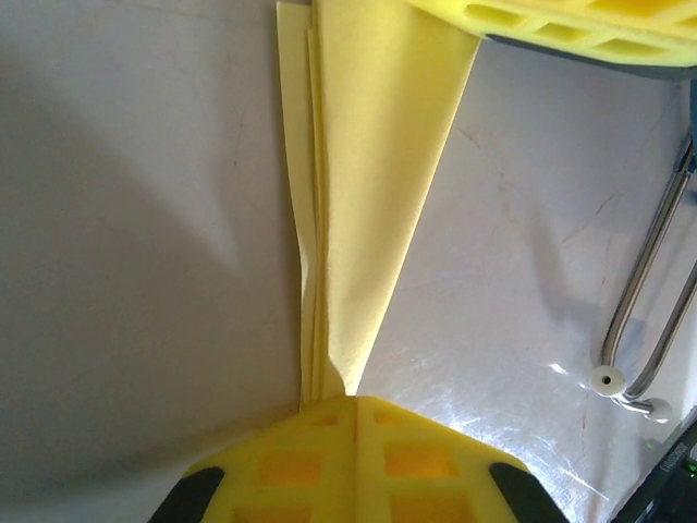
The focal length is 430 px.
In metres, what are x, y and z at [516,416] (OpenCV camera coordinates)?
(0.061, 0.056, 0.154)

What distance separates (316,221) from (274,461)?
0.041 meters

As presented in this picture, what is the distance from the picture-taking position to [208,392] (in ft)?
0.246

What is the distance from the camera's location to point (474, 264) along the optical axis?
0.369 ft

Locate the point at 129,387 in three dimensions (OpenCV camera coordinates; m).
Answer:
(-0.034, 0.020, 0.066)

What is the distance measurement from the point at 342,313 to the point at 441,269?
0.032m

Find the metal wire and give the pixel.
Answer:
(634,288)

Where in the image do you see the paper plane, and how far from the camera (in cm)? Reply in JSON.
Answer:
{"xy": [370, 185], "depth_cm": 8.2}

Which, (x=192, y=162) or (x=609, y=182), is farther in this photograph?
(x=609, y=182)

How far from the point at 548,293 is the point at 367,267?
85 mm

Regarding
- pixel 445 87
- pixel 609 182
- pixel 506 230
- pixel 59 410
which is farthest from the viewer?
pixel 609 182

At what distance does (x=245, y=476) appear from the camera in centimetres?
6.1

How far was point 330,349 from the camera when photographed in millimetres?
86

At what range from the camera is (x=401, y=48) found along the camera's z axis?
0.256 feet

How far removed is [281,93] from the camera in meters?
0.068

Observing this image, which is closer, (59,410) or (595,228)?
(59,410)

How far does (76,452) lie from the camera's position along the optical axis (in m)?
0.064

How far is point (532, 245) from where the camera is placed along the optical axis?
0.418ft

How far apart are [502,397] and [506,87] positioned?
0.097 meters
